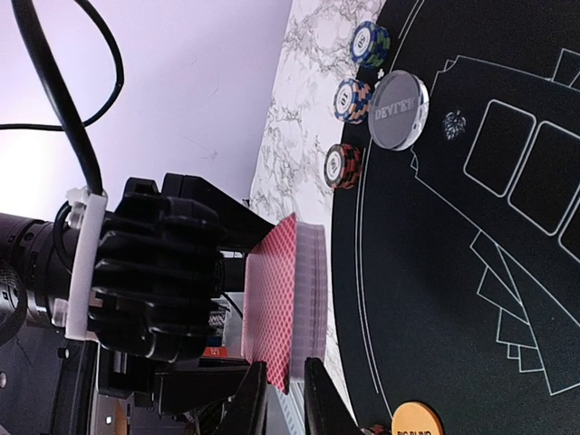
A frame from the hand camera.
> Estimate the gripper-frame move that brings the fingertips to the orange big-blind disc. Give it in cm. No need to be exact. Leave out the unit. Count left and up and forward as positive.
(-9, -11, +3)
